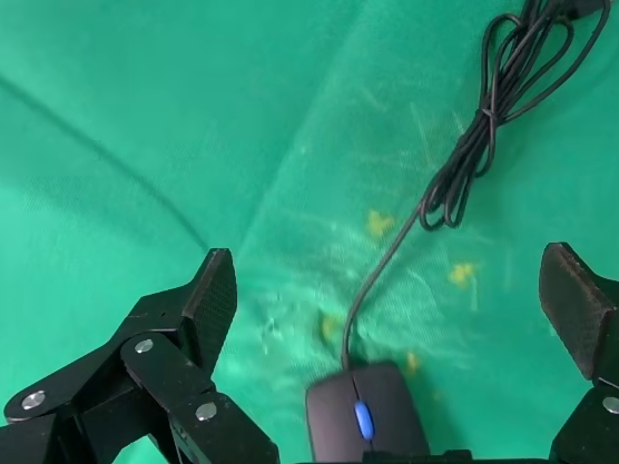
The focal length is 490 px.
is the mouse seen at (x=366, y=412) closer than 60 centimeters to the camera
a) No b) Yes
b) Yes
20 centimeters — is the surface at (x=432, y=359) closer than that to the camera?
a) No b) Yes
a) No
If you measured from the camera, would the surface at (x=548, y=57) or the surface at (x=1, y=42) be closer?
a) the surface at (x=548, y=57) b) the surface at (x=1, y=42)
b) the surface at (x=1, y=42)
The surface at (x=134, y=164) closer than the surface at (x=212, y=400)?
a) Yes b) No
b) No
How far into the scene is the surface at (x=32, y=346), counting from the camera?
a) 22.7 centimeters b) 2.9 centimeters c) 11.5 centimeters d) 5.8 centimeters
a) 22.7 centimeters
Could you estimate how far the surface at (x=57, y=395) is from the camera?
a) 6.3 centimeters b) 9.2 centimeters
b) 9.2 centimeters
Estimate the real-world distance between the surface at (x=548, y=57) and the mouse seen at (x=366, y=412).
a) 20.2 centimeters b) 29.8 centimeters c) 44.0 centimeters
a) 20.2 centimeters
